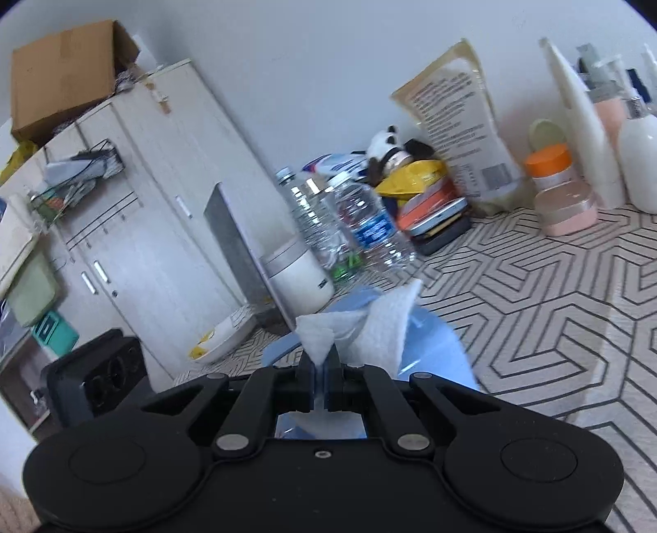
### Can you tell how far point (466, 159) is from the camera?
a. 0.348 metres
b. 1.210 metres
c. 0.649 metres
a

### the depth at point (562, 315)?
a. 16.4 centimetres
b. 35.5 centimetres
a

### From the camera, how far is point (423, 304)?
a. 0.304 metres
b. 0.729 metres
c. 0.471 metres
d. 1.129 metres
a

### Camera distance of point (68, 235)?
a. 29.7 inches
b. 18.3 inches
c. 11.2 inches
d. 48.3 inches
a

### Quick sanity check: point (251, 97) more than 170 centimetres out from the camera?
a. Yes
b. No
b

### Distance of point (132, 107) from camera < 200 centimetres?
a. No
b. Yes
b

